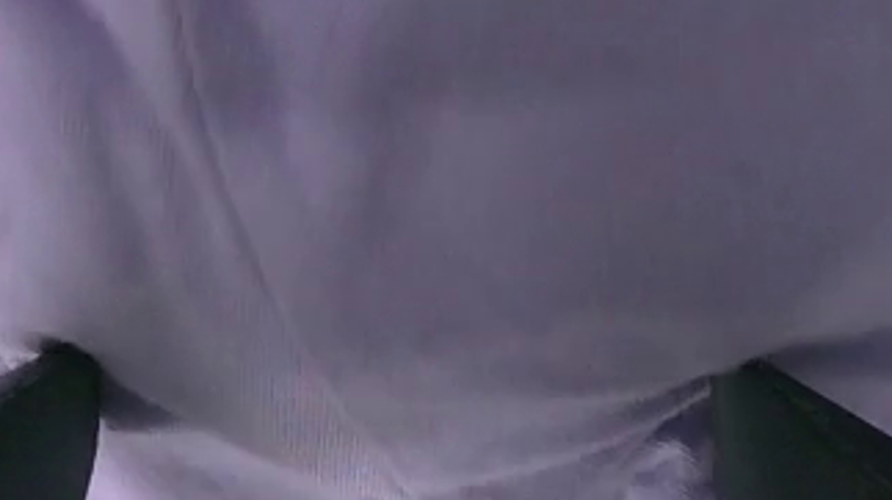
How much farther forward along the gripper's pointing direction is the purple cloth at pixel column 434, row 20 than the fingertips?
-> 0.7 cm
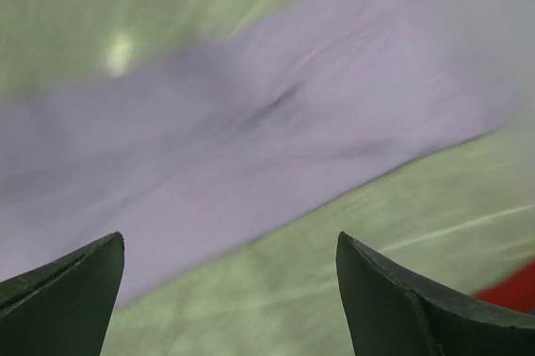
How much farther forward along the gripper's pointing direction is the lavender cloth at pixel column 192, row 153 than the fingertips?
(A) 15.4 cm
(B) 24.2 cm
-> B
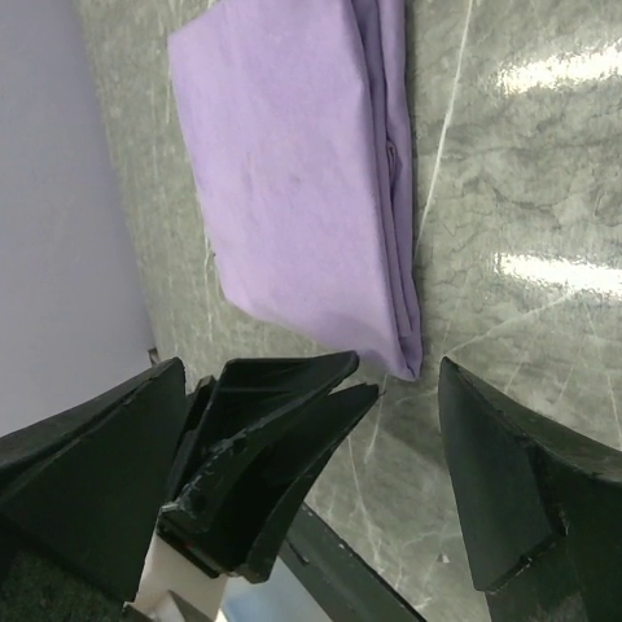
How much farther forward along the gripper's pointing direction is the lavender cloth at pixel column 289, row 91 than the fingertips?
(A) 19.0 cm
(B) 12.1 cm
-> A
